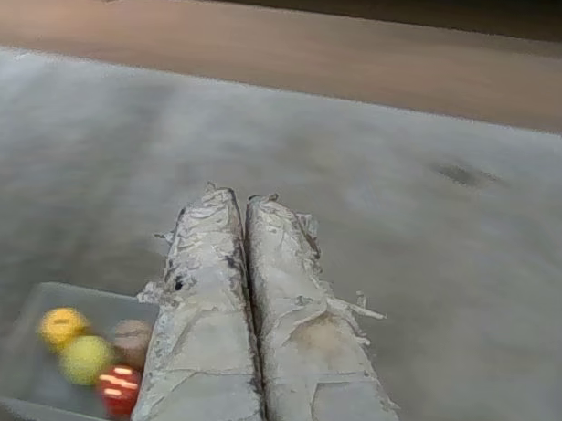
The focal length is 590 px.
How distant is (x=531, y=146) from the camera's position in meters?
1.128

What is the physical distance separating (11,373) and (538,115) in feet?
3.390

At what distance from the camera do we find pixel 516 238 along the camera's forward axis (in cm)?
97.7

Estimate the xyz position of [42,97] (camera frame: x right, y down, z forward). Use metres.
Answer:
(-0.509, -0.242, 1.205)

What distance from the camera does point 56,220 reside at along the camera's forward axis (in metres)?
0.966

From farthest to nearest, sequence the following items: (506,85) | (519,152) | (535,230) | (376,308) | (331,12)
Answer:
(331,12)
(506,85)
(519,152)
(535,230)
(376,308)

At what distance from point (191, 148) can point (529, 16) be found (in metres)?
0.835

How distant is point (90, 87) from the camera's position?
123.2cm

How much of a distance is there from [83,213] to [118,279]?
163 mm

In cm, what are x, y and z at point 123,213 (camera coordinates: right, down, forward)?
(-27.1, 0.5, 98.1)

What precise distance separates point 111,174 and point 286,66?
469 millimetres

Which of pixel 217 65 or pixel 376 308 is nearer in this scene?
pixel 376 308

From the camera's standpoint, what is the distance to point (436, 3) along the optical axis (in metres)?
1.465

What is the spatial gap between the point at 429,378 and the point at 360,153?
443 millimetres

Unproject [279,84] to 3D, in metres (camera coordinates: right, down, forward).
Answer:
(-0.011, -0.258, 1.248)

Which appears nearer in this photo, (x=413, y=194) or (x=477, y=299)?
(x=477, y=299)

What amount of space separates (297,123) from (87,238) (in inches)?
18.13

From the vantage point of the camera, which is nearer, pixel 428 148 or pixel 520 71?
pixel 428 148

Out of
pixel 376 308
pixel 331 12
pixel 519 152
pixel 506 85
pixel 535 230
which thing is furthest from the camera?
pixel 331 12

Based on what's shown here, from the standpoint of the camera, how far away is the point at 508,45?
4.442 ft

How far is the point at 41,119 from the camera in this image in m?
1.155

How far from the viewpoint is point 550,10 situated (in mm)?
1436

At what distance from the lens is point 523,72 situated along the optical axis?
128.4 cm
